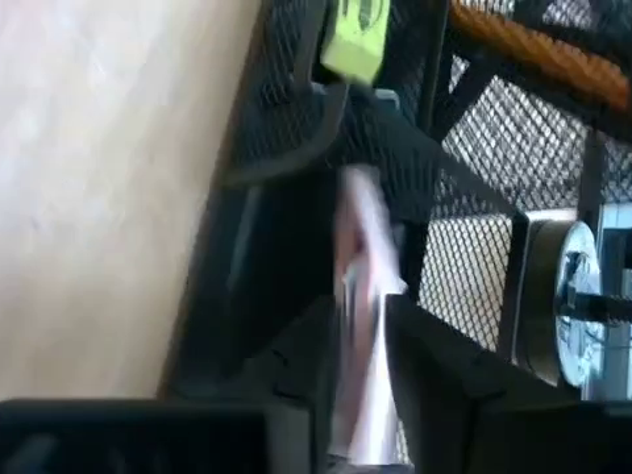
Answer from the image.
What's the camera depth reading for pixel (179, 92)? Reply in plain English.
I'd say 116 millimeters.
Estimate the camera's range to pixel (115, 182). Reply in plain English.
About 105 millimeters from the camera.
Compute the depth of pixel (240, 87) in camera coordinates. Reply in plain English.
It's 130 millimeters away.
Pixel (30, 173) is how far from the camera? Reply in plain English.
The camera is 93 millimeters from pixel (30, 173).
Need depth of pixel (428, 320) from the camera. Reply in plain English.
Estimated at 87 millimeters.
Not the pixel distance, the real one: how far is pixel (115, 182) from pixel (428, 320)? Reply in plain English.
Around 80 millimeters, point to point.
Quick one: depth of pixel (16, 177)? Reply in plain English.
Approximately 91 millimeters.
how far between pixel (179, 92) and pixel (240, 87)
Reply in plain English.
Roughly 20 millimeters.
